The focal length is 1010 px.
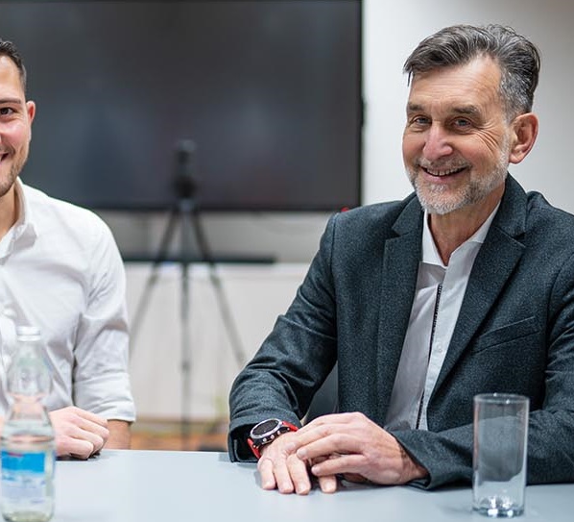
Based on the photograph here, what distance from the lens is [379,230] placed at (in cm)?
200

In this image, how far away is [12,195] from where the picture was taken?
6.98 ft

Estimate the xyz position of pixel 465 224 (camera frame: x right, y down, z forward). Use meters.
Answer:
(0.34, -0.07, 1.96)

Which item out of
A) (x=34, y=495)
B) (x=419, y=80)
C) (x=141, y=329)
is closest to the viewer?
(x=34, y=495)

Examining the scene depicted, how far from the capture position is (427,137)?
193cm

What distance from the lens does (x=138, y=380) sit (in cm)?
523

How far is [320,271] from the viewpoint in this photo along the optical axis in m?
2.02

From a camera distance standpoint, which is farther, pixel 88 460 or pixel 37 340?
pixel 88 460

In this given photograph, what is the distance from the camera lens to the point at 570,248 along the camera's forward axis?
1813 millimetres

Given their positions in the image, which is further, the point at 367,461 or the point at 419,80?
the point at 419,80

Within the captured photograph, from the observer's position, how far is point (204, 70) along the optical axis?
5.31 metres

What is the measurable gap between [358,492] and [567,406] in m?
0.38

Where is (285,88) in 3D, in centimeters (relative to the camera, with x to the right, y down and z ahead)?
(-1, -90, 532)

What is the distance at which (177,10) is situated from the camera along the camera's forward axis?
5.29 meters

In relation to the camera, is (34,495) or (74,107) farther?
(74,107)

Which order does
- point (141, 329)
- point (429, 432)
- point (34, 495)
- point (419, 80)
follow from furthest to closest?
1. point (141, 329)
2. point (419, 80)
3. point (429, 432)
4. point (34, 495)

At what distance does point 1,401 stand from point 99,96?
353 cm

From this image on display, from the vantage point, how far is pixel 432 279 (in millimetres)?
1968

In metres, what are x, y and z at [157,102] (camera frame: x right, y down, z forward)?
(-0.68, -0.84, 5.33)

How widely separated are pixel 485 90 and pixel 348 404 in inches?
25.2

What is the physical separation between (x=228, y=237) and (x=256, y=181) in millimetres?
415

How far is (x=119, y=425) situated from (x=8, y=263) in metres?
0.41

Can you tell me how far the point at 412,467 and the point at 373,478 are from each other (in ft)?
0.20
